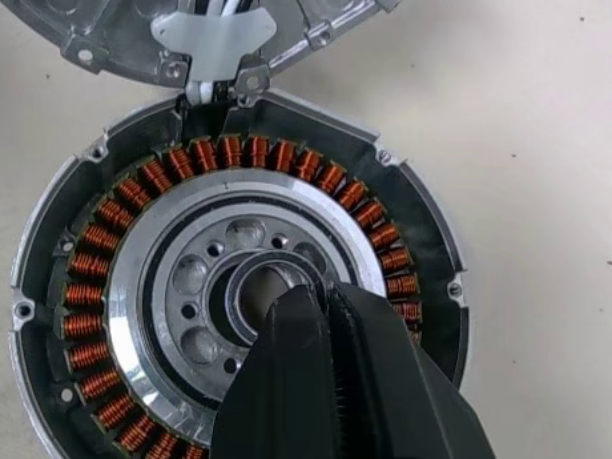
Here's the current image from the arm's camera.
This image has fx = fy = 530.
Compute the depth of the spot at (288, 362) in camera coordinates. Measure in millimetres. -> 67 mm
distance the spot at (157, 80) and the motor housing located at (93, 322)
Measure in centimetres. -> 4.9 cm
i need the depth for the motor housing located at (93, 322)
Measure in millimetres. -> 98 mm
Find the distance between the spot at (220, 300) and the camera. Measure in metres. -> 0.104 m
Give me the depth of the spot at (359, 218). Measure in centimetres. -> 11.9 cm
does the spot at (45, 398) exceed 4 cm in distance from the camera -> yes
